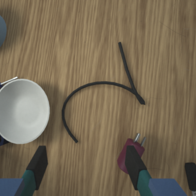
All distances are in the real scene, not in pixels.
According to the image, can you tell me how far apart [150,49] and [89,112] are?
16.6 centimetres

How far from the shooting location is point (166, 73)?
8.89 inches

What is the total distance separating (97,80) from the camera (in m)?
0.233

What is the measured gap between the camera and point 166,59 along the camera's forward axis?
227 mm

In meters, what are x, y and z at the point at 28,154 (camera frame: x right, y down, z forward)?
(-0.152, 0.123, 0.233)

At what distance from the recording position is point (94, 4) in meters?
0.244

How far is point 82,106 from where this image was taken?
0.761 ft

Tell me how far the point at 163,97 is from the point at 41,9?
321mm

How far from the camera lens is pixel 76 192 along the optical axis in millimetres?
222

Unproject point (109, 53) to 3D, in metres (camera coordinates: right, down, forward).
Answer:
(0.021, -0.089, 0.235)

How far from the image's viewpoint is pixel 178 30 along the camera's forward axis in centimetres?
22.9

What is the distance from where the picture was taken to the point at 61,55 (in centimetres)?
24.2

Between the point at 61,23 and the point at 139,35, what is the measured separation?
0.543ft

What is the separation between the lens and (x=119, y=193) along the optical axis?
21.8 cm

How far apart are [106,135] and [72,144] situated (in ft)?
0.230

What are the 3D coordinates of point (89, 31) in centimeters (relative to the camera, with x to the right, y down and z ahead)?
(-1.9, -14.0, 24.1)

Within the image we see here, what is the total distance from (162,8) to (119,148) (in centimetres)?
27.8

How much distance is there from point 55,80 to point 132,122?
177 mm
